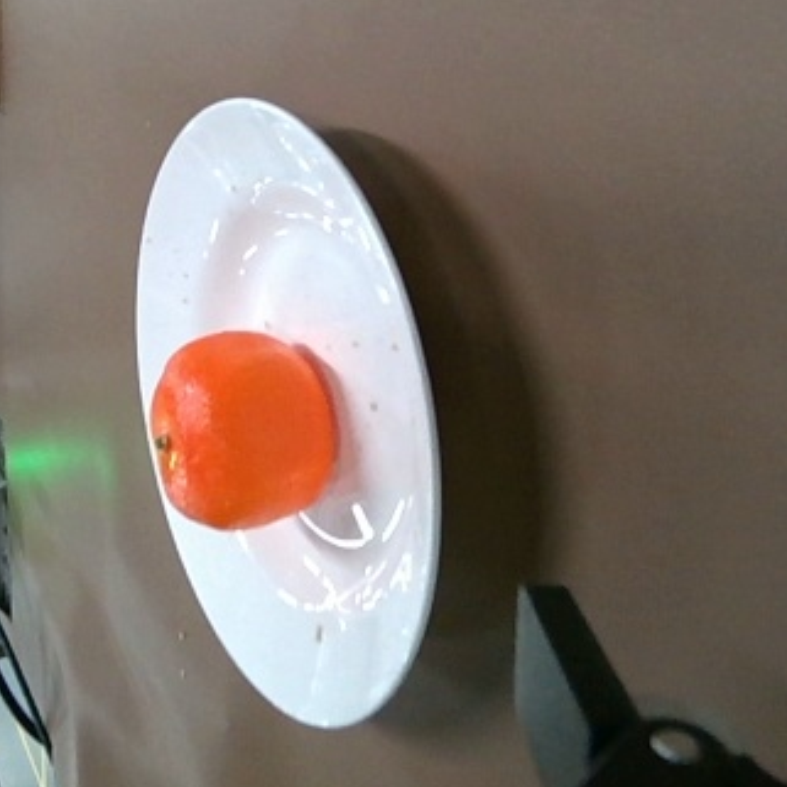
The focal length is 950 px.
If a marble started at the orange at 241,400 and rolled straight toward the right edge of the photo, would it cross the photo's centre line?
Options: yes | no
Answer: yes
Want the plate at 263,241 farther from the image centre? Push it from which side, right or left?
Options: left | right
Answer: right
